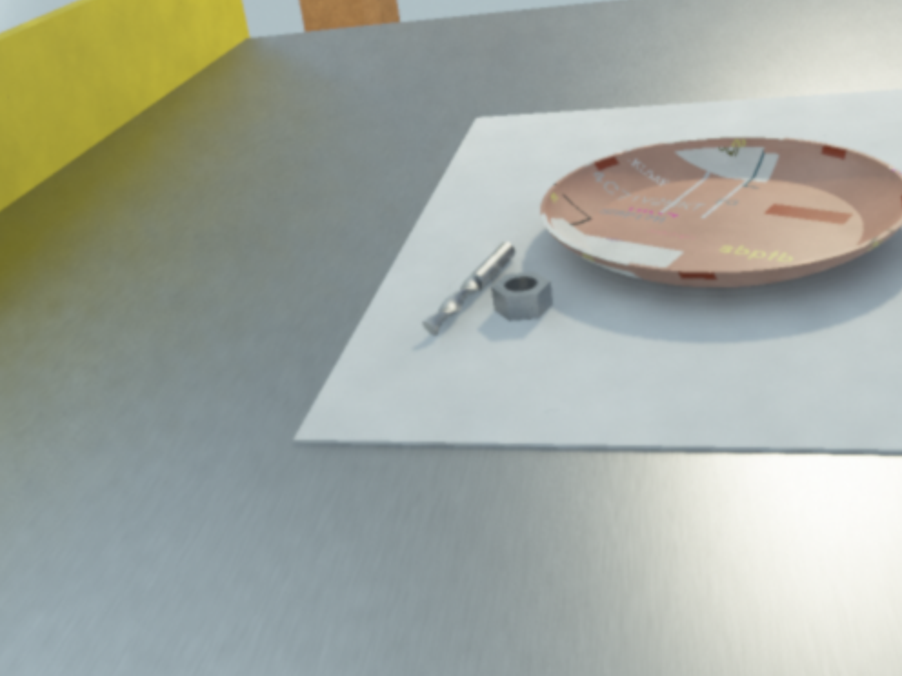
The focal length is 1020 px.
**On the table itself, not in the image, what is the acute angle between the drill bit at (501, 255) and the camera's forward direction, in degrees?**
31

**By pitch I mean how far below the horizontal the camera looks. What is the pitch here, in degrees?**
29

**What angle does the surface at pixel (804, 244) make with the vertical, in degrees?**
90

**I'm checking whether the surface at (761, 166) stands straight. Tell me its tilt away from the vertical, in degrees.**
56

